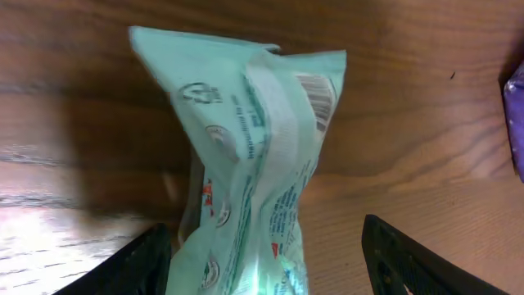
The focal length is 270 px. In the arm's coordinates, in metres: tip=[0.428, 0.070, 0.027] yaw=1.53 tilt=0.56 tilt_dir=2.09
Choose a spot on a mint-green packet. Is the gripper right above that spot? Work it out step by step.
Mint-green packet: pixel (255, 147)
Spot straight below the gripper: (259, 243)
Error right in the picture: about -0.008 m
Error up in the picture: about 0.037 m
Picture right, in the arm's axes = (cos(yaw), sin(yaw)) = (cos(1.53), sin(1.53)) = (0.041, 0.999)
Picture up, in the arm's axes = (-sin(yaw), cos(yaw)) = (-0.999, 0.041)
Move = error right * picture right + error up * picture up = -0.008 * (0.041, 0.999) + 0.037 * (-0.999, 0.041) = (-0.037, -0.006) m
Goal = tip + move = (0.428, 0.070) + (-0.037, -0.006) = (0.391, 0.064) m
Length of the move = sqrt((-0.037)^2 + (-0.006)^2) = 0.037 m
Lined up (within 0.02 m)? 0.037 >= 0.02, so no
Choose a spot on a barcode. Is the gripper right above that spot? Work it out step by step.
Barcode: pixel (318, 97)
Spot straight below the gripper: (259, 243)
Error right in the picture: about 0.024 m
Error up in the picture: about 0.052 m
Picture right, in the arm's axes = (cos(yaw), sin(yaw)) = (cos(1.53), sin(1.53)) = (0.041, 0.999)
Picture up, in the arm's axes = (-sin(yaw), cos(yaw)) = (-0.999, 0.041)
Move = error right * picture right + error up * picture up = 0.024 * (0.041, 0.999) + 0.052 * (-0.999, 0.041) = (-0.051, 0.026) m
Goal = tip + move = (0.428, 0.070) + (-0.051, 0.026) = (0.377, 0.096) m
Length of the move = sqrt((-0.051)^2 + 0.026^2) = 0.057 m
Lined up (within 0.02 m)? 0.057 >= 0.02, so no
